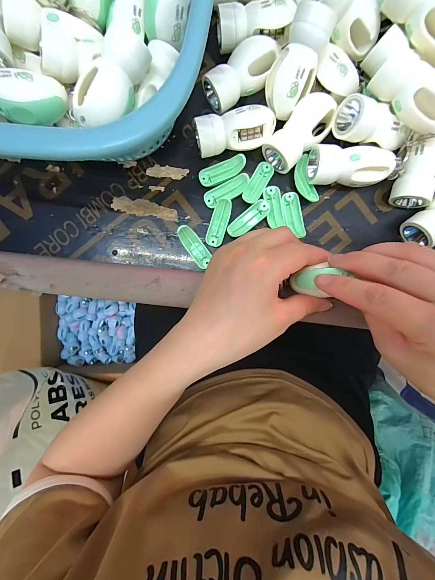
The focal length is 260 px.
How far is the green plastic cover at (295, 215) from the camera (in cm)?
23.0
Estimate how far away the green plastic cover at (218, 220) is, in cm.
22.8
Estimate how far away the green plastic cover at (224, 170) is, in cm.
22.6
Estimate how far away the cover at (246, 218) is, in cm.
22.9
